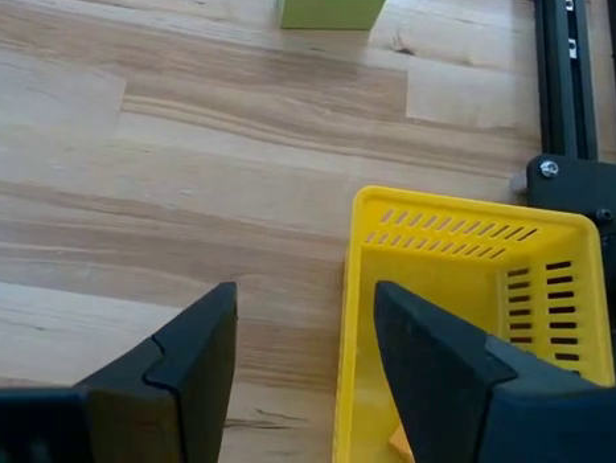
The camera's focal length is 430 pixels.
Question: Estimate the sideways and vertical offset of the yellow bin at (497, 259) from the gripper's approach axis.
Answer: Right: 4.5 inches and down: 1.7 inches

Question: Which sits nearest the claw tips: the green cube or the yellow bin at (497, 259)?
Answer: The yellow bin

